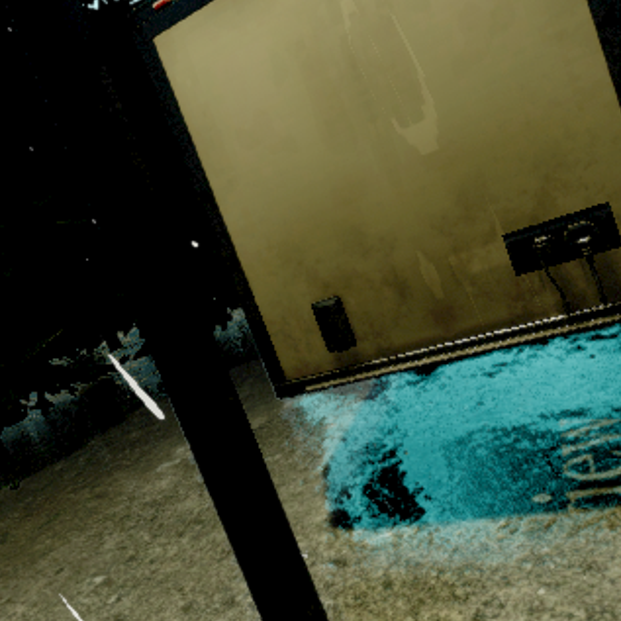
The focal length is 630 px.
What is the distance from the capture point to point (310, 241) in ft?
12.2

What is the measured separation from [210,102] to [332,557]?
295cm

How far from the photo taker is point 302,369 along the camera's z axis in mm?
3960

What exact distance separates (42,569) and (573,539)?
431 cm

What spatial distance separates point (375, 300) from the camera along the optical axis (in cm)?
370

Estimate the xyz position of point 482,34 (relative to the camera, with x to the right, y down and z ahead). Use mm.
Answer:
(799, -1328, 3171)

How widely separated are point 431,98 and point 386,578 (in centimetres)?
267

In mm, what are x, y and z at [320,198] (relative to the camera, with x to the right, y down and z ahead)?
(34, -640, 3624)

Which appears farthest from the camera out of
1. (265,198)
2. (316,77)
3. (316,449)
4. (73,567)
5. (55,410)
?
(55,410)

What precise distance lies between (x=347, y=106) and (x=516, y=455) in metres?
2.73

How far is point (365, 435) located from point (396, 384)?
1199mm

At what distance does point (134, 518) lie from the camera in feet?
19.0

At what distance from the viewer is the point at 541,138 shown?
3.23 meters

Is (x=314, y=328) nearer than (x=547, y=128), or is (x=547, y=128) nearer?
(x=547, y=128)

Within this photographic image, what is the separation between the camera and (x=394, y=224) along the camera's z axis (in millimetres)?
3544

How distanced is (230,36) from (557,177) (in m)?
1.88

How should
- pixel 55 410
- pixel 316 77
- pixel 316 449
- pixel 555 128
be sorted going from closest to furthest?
pixel 555 128, pixel 316 77, pixel 316 449, pixel 55 410

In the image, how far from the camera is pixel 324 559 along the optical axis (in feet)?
13.6

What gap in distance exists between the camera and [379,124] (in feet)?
11.2

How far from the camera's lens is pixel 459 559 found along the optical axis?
3.72 meters

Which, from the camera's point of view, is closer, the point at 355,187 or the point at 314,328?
the point at 355,187

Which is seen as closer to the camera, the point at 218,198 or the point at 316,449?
the point at 218,198

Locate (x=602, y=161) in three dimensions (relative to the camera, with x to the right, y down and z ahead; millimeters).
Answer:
(1334, -701, 3190)
